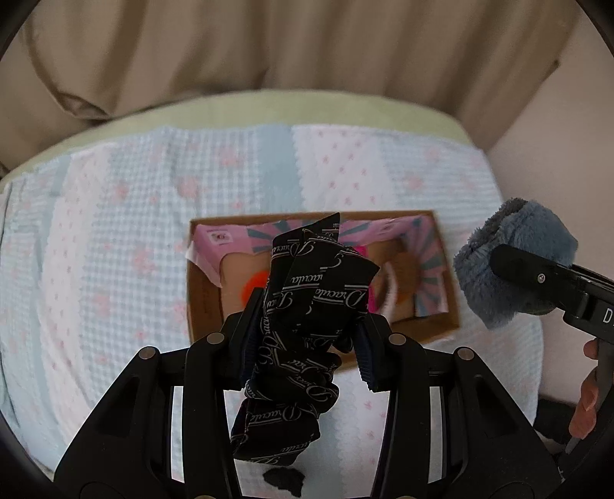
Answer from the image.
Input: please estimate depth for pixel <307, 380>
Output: ~8.2 cm.
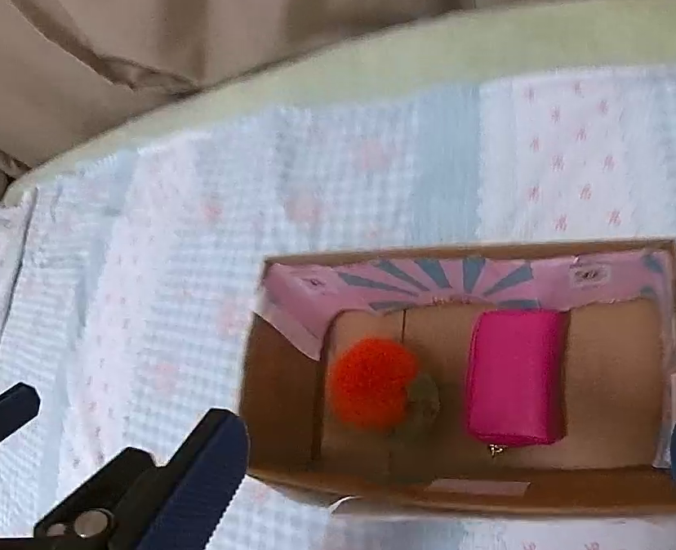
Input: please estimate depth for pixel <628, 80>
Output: ~41.2 cm.
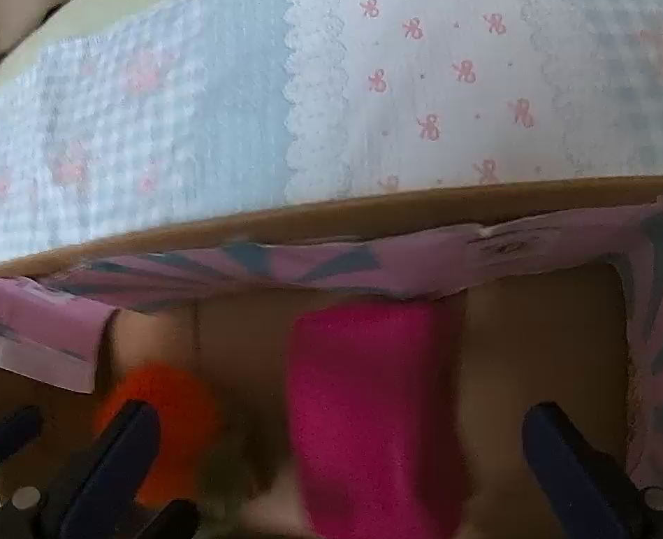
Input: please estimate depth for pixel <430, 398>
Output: ~15.2 cm.
